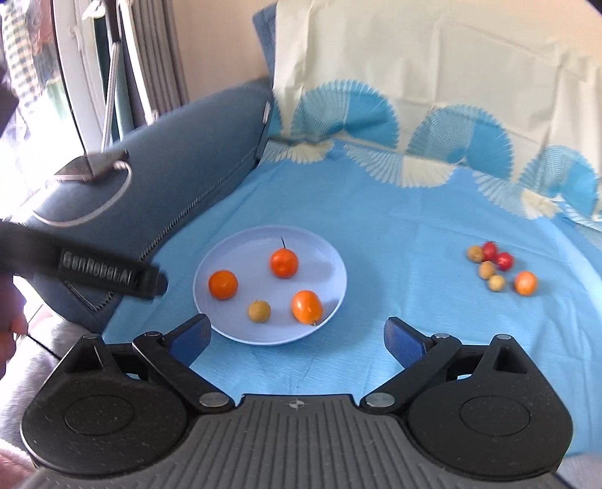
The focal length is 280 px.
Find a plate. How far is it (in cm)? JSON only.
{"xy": [331, 259], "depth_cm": 38.7}
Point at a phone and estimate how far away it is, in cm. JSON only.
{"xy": [90, 167], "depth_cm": 32.4}
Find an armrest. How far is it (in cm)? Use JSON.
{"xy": [180, 150], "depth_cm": 43.5}
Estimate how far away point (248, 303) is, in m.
0.353
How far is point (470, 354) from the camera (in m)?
0.077
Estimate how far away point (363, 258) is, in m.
0.415
